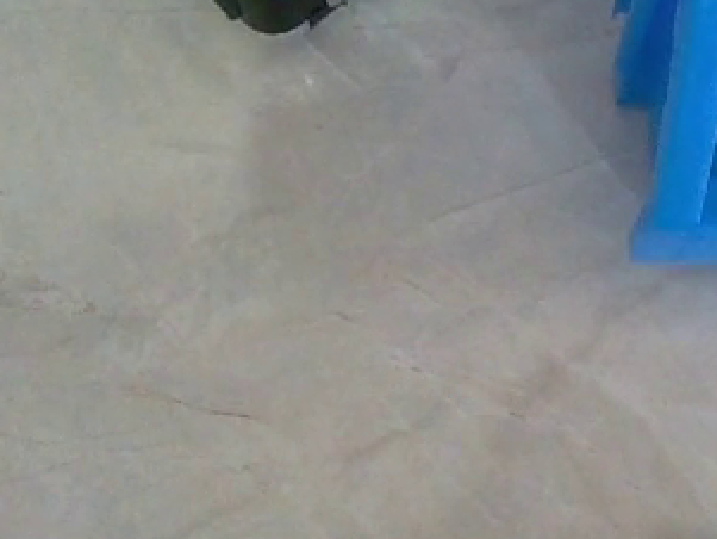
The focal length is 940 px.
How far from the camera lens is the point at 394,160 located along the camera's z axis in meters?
0.299

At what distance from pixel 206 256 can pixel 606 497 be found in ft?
0.460

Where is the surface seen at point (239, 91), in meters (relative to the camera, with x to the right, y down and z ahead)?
(-0.038, -0.058, 0.311)

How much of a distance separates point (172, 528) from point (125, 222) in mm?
94

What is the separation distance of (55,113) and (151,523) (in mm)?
134

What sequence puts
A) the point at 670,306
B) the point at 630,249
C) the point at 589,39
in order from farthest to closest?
the point at 589,39 > the point at 670,306 > the point at 630,249

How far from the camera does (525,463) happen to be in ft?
0.883

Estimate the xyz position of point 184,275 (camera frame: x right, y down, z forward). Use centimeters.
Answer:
(-5.2, 0.2, 29.6)

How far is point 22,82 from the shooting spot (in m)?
0.319

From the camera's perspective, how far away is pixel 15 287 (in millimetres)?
300

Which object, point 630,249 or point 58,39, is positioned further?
point 58,39

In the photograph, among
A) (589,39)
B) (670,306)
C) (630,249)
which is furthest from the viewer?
(589,39)

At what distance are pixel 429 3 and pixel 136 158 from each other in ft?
0.355

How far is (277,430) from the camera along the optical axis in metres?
0.280

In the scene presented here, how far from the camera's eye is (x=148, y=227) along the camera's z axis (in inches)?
11.85

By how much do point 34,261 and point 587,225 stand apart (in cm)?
17.1

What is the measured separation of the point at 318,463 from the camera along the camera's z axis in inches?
10.86

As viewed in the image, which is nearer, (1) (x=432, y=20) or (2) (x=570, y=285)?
(2) (x=570, y=285)

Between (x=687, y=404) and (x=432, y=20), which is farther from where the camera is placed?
(x=432, y=20)

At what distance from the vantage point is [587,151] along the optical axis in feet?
0.960

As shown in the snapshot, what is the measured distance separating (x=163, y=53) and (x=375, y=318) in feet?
0.375

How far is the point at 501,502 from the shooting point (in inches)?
10.51

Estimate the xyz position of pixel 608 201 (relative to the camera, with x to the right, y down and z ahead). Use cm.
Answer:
(7.9, -2.1, 28.7)
